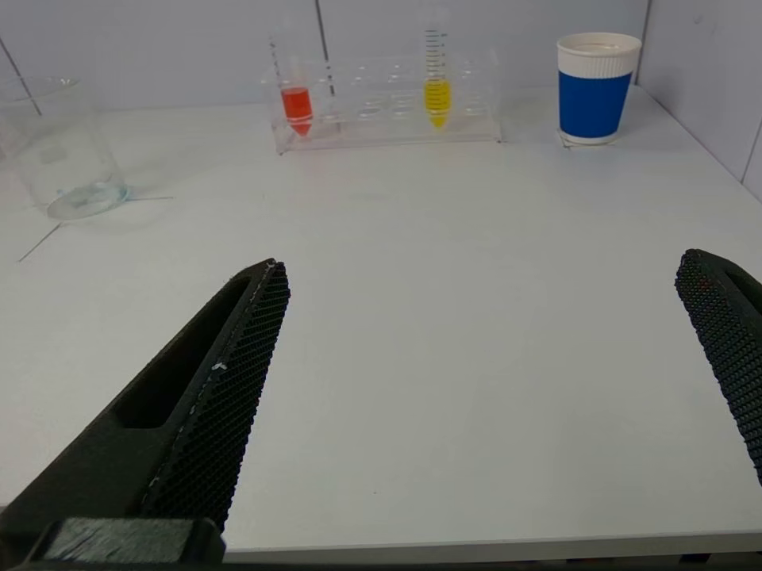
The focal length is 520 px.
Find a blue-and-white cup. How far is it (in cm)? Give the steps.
Pixel: (585, 109)
Edge pixels: (600, 32), (600, 143)
Apparent size = 143 - 32 = 111 px
Actual size: about 11.0 cm
Depth = focal length * actual size / apparent size = 520 * 11.0 / 111 = 51.5 cm
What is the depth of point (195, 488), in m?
0.08
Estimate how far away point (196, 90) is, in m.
0.67
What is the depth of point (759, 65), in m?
0.42
